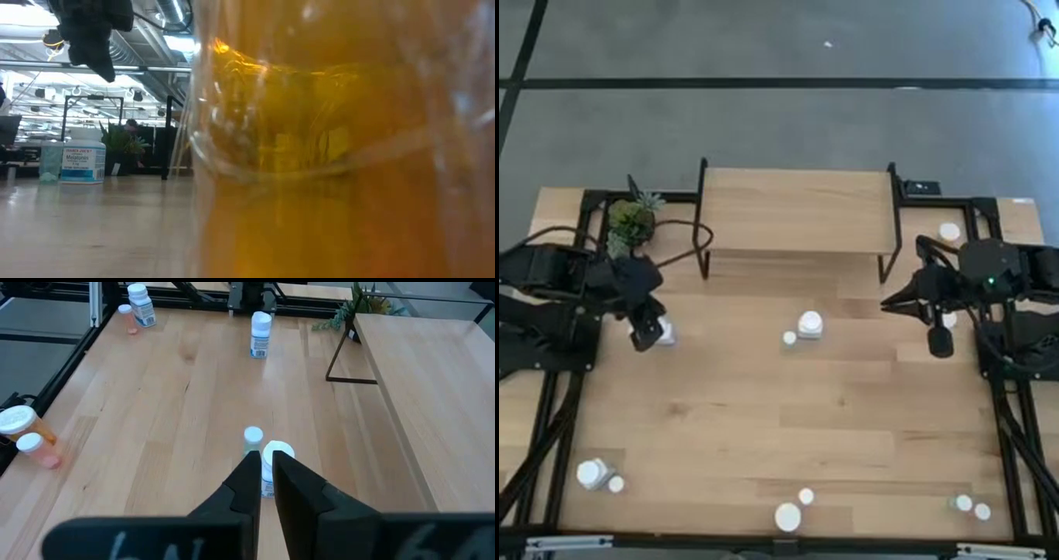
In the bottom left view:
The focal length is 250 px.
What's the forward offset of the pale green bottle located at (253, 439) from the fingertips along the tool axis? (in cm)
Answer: I'd say 21.8 centimetres.
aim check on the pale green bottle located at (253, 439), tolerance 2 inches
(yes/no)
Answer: no
